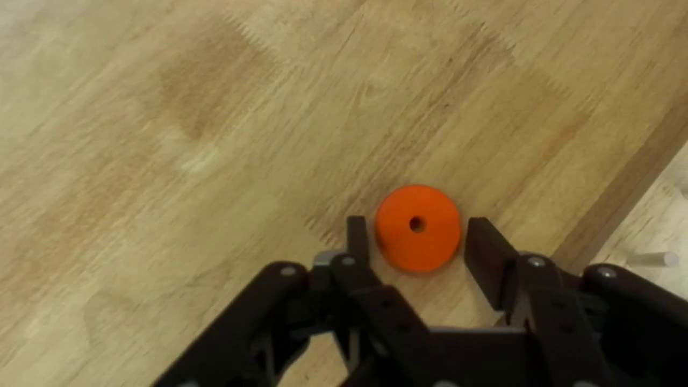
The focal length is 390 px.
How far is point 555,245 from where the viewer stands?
0.578 feet

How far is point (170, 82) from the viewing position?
0.19 m

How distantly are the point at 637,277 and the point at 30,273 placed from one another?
0.759ft

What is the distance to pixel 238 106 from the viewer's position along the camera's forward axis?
189 millimetres

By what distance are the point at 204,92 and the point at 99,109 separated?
0.05 metres

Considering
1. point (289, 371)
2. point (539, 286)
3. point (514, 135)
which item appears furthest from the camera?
point (514, 135)

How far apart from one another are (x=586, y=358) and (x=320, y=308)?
6.8 cm

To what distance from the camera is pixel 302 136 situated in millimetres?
186

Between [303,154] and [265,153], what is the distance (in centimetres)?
1.8

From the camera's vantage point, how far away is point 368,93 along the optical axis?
0.626 feet

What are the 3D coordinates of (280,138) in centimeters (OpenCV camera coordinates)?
(-3.1, -2.7, 18.6)

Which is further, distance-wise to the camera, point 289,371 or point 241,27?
point 241,27

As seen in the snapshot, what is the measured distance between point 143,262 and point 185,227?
0.076ft

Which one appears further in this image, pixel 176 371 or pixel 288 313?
pixel 288 313

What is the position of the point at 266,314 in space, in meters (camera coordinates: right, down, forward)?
(-0.020, 0.030, 0.098)

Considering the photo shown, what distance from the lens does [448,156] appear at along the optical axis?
0.18 meters

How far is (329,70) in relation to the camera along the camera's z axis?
0.19 metres

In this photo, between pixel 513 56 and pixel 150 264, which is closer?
pixel 150 264

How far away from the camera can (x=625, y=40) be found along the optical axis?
0.20 m

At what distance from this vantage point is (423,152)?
185mm

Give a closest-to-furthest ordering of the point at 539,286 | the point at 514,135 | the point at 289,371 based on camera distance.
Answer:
the point at 539,286, the point at 289,371, the point at 514,135

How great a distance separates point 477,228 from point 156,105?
157 mm

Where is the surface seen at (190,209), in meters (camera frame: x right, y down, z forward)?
(-0.071, 0.006, 0.179)
